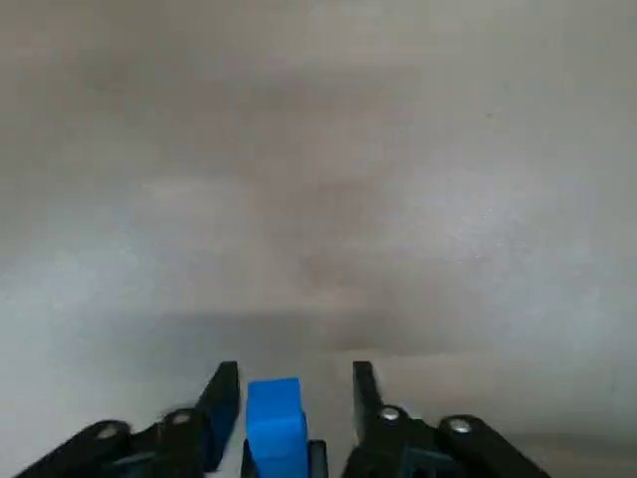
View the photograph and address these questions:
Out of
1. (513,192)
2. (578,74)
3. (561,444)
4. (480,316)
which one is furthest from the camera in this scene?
(561,444)

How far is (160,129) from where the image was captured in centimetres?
15.6

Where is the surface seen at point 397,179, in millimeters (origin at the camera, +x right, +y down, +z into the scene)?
(32, -25, 158)

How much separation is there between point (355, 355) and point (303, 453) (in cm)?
7.8

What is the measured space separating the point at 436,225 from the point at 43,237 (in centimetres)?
18.1

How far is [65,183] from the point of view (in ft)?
0.55

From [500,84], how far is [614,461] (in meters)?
0.22

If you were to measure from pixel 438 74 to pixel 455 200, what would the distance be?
50 mm

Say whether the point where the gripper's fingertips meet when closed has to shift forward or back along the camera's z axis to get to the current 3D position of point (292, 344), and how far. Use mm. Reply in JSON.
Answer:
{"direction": "forward", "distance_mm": 40}

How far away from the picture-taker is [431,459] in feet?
0.31

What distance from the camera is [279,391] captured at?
128 millimetres

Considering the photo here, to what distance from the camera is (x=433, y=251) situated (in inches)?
6.69

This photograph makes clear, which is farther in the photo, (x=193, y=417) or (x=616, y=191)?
(x=616, y=191)

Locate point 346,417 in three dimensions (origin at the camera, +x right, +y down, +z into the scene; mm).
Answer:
(15, 99, 214)

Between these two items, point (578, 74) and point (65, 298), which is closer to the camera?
point (578, 74)

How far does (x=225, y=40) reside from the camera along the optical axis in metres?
0.14

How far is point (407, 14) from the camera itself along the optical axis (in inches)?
5.22

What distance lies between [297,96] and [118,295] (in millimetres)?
131

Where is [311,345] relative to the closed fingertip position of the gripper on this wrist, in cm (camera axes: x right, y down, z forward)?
(0.4, -0.2, 3.9)

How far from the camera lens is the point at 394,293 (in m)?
0.18

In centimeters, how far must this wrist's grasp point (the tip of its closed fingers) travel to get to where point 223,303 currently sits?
5.6

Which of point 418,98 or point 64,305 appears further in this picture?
point 64,305

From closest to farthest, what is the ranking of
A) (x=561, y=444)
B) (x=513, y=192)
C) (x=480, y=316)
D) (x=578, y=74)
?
(x=578, y=74), (x=513, y=192), (x=480, y=316), (x=561, y=444)

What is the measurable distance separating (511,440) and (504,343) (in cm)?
6.8

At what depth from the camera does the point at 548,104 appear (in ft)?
0.47

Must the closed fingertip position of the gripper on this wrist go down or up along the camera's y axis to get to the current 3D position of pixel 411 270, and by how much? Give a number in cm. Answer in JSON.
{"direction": "up", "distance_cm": 4.1}

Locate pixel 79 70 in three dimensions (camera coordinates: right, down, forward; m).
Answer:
(-0.093, -0.066, 0.148)
